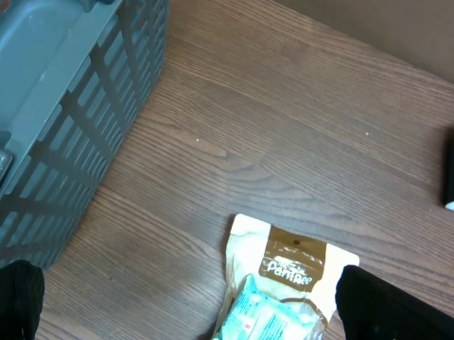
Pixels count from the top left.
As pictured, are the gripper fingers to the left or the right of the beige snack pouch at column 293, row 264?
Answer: Left.
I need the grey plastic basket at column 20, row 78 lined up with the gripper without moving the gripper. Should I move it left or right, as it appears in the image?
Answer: Right.
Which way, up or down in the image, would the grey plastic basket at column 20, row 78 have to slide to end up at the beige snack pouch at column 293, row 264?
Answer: Down.
